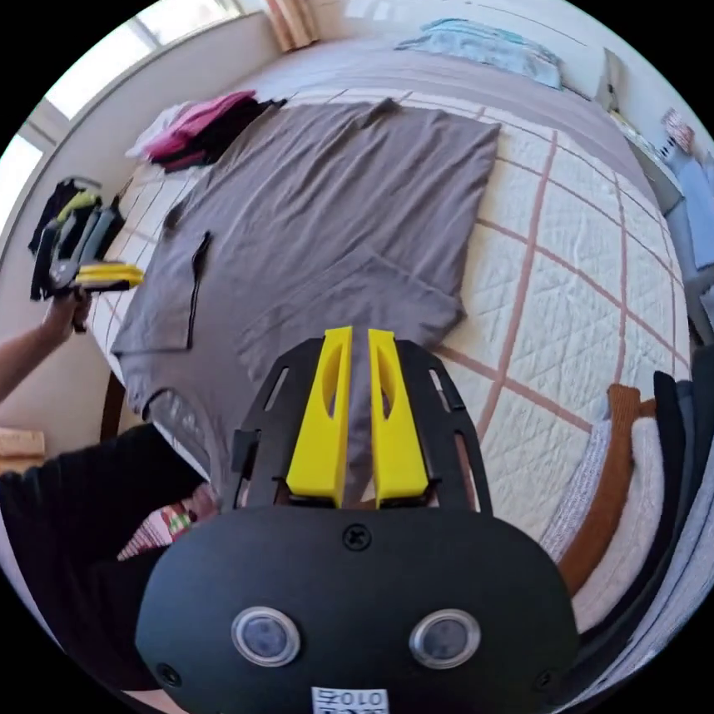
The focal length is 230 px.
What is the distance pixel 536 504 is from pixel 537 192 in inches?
17.09

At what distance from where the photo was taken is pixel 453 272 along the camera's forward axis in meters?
0.24

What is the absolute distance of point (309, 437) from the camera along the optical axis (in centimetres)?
7.1

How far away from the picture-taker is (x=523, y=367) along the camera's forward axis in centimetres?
21.3

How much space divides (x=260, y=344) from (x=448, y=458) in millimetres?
247

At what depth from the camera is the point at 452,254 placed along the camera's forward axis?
0.24 metres

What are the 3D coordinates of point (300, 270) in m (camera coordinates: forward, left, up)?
(0.269, 0.069, 0.105)

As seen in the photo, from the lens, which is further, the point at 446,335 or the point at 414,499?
the point at 446,335

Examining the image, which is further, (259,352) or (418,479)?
(259,352)

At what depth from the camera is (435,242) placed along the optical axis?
252mm

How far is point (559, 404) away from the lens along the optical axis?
0.20 metres

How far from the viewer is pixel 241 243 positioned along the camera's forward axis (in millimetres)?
297

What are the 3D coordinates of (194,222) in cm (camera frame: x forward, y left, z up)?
(33.9, 31.2, 25.7)

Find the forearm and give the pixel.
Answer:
(5,365)

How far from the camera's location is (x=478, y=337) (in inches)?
8.93

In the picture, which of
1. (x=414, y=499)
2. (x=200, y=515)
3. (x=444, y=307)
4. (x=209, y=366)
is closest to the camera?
(x=414, y=499)

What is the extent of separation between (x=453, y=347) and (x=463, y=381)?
3.7cm

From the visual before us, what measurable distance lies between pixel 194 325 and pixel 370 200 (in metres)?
0.30
